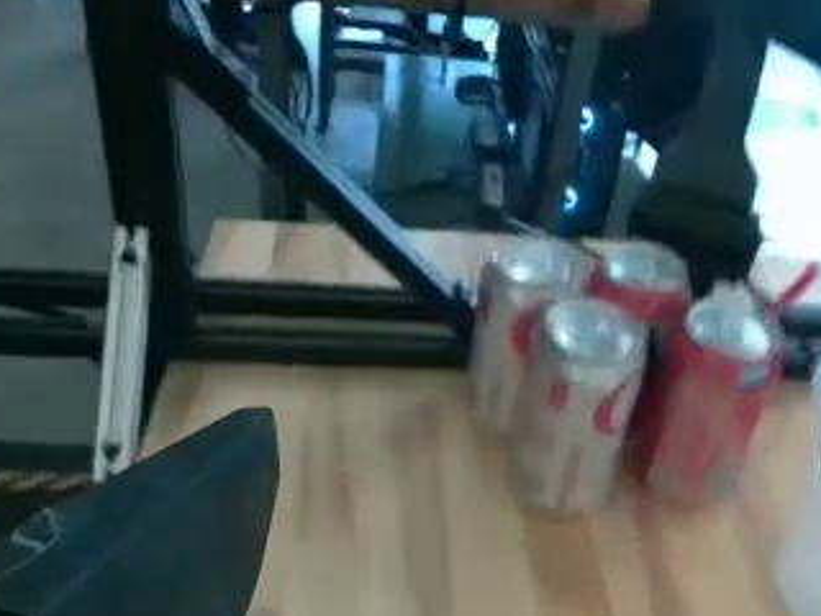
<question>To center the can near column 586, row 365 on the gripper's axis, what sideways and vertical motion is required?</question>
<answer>Right by 1.5 in / down by 5.0 in.</answer>
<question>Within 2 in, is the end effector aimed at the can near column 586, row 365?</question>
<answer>No.</answer>
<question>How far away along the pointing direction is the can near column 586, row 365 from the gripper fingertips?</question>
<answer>About 12.2 in.</answer>
